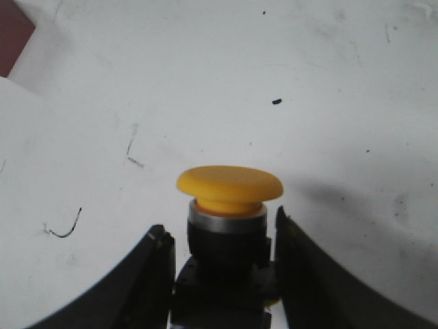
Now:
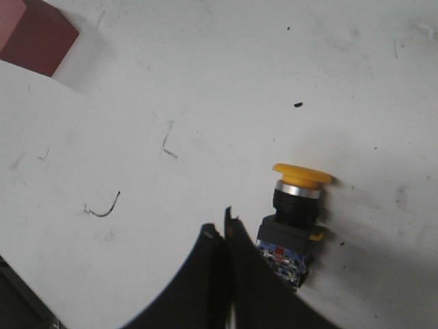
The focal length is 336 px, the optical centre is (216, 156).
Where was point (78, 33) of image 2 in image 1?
[34, 26]
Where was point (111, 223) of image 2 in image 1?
[72, 243]
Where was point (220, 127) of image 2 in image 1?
[189, 130]
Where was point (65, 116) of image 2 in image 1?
[21, 121]
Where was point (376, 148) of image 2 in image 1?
[368, 151]
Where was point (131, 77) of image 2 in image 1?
[91, 75]
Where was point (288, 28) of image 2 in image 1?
[264, 12]
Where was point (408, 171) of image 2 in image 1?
[408, 178]
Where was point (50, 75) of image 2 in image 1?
[6, 76]
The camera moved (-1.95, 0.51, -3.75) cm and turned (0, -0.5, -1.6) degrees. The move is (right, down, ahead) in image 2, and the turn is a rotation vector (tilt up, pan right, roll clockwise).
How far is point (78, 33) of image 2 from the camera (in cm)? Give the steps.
Same point in image 1: (34, 26)
Lens distortion: small
Without the rotation = (34, 26) rotated by (0, 0.5, 1.6) degrees = (41, 22)
Shift in x = 41 − 78 = -37 px
Pixels from centre = 41 − 216 = -175 px
Depth = (focal length × move right − pixels from centre × move ahead) / shift = (336 × (-1.95) − (-175) × (-3.75)) / (-37) = (-655.2 − 656.25) / (-37) = -1311.45 / (-37) = 35.4 cm
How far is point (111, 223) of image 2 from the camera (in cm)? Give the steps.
Same point in image 1: (72, 243)
Lens distortion: small
Without the rotation = (72, 243) rotated by (0, 0.5, 1.6) degrees = (73, 239)
Shift in x = 73 − 111 = -38 px
Pixels from centre = 73 − 216 = -143 px
Depth = (focal length × move right − pixels from centre × move ahead) / shift = (336 × (-1.95) − (-143) × (-3.75)) / (-38) = (-655.2 − 536.25) / (-38) = -1191.45 / (-38) = 31.4 cm
